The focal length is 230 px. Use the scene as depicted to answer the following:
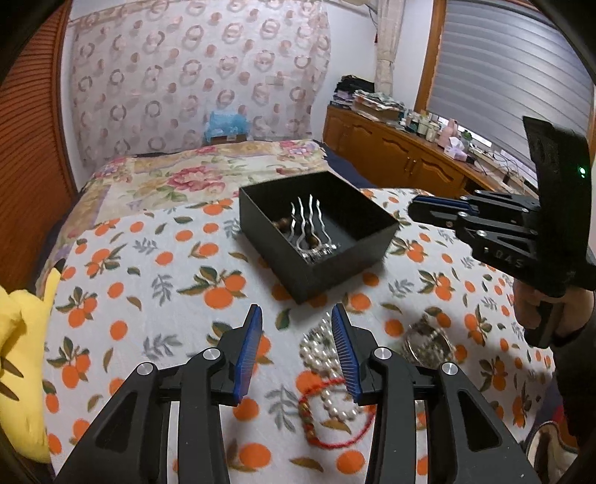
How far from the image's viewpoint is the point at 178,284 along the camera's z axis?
0.201m

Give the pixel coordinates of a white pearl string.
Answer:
(324, 357)

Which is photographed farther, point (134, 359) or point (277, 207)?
point (277, 207)

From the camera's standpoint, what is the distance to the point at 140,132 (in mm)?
1371

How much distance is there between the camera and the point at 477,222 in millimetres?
123

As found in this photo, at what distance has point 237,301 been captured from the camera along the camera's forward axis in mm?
200

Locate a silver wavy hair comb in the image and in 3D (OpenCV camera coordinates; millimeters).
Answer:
(307, 223), at (11, -35, 265)

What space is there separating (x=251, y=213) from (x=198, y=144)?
194.1 centimetres

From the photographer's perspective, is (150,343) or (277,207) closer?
(150,343)

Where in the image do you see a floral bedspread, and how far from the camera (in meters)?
(209, 171), 0.988 meters

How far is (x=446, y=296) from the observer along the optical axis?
0.236 meters

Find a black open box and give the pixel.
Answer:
(357,238)

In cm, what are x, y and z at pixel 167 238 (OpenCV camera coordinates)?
(-15.6, -1.8, 24.2)

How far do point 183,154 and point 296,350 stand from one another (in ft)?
4.290

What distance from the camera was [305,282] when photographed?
183mm

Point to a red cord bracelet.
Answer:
(317, 409)

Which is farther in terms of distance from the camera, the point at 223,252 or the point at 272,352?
the point at 223,252

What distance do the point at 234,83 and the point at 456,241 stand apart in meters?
1.994

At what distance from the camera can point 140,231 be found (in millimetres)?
242

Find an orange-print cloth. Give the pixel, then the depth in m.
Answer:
[148,260], 0.214 m

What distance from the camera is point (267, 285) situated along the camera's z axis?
8.58 inches

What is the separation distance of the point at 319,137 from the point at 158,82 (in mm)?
1636

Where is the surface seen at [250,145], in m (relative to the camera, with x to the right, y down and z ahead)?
(-0.277, -0.637, 1.228)
